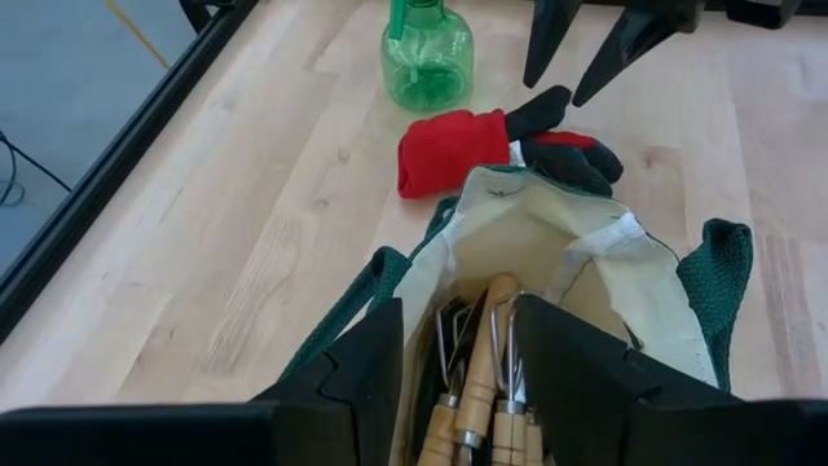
So is the bag at (585, 260) left of the fingers, or right of them?
Right
You're looking through the wrist camera. How would you move to aim straight at the green spray bottle at (427, 36)? (in inches)
0.1 inches left; 3.7 inches up
how far ahead along the gripper direction is the bag at (585, 260)
(in inches)
2.5 inches
